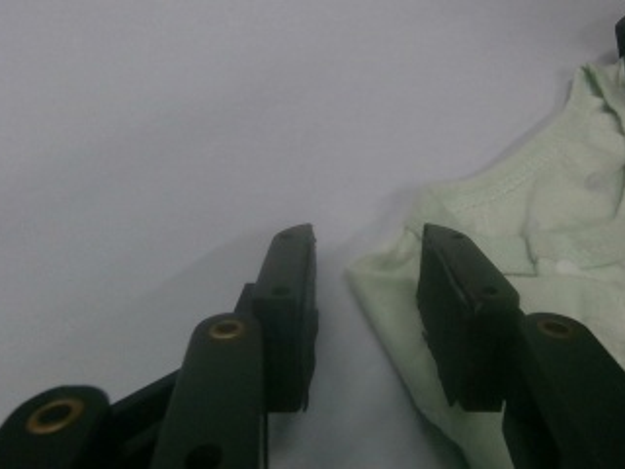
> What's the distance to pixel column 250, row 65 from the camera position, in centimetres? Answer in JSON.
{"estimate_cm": 15}
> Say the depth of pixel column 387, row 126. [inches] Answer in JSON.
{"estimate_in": 6}
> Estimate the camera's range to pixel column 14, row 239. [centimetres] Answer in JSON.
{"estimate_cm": 11}
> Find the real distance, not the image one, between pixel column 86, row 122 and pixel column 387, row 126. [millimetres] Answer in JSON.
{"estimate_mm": 96}
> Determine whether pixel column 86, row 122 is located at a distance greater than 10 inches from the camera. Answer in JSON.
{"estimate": false}
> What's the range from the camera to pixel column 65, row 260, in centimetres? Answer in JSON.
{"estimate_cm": 11}
